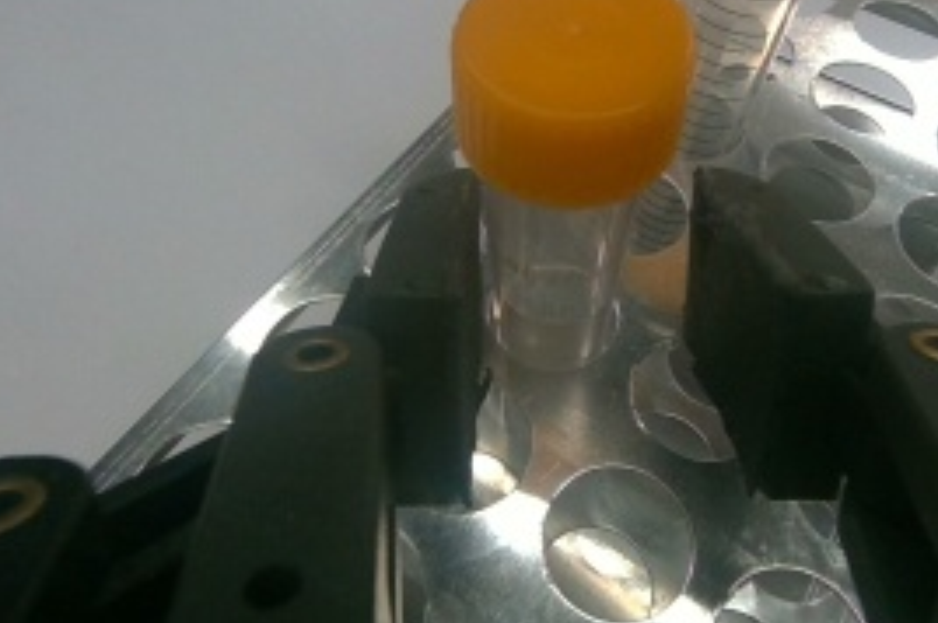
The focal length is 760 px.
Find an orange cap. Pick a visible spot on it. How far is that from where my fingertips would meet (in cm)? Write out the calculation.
Where the fingertips would meet: pixel (590, 299), depth ≈ 11.2 cm
Orange cap: pixel (572, 50), depth ≈ 6.0 cm
Ahead = object depth − fingertip depth = 6.0 − 11.2 = -5.2 cm
Right of the fingertips ≈ -0.6 cm
Down from the fingertips ≈ -2.3 cm
Distance = √(ahead² + right² + down²) = √((-5.2)² + (-0.6)² + (-2.3)²) = 5.7 cm
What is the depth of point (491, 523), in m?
0.095
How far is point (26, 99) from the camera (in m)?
0.233
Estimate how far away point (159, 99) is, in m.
0.235
